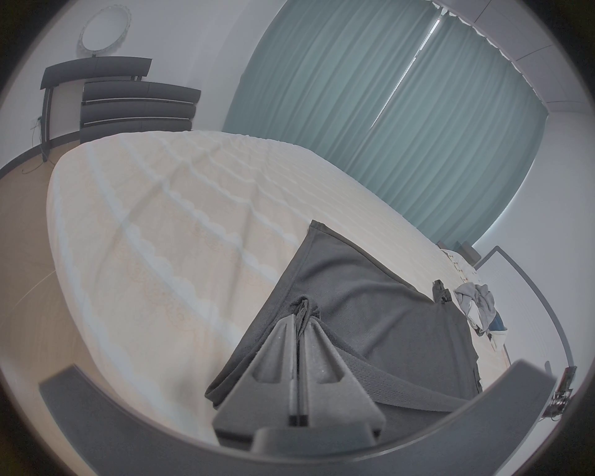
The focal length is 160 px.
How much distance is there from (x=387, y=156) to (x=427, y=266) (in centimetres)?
122.7

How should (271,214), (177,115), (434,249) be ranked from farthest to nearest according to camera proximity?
(177,115) > (434,249) > (271,214)

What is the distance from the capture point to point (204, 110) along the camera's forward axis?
136.7 centimetres

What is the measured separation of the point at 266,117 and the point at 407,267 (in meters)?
1.96

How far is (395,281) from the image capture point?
0.934ft

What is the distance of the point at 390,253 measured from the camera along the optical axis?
0.40 metres

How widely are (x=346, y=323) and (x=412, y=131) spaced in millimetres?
1736

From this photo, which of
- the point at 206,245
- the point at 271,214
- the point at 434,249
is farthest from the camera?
the point at 434,249

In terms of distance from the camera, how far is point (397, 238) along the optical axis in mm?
548

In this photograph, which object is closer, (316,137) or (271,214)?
(271,214)

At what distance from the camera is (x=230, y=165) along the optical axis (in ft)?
1.06

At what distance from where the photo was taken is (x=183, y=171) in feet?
0.73

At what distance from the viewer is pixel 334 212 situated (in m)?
0.40

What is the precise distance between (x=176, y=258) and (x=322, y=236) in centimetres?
20.5

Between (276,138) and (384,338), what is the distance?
6.389 feet

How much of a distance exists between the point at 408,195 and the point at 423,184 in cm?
18.2

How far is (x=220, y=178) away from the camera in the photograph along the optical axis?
264mm

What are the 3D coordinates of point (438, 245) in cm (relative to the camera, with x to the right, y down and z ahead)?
(152.8, 8.2, 137.9)

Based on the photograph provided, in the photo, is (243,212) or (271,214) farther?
(271,214)

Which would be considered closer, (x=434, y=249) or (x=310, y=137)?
(x=434, y=249)

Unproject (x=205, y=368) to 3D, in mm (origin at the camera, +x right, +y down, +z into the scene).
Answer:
(-63, 91, 84)

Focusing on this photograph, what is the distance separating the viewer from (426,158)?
45.03 inches

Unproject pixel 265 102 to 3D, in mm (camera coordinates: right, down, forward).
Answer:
(-341, -1524, 1448)
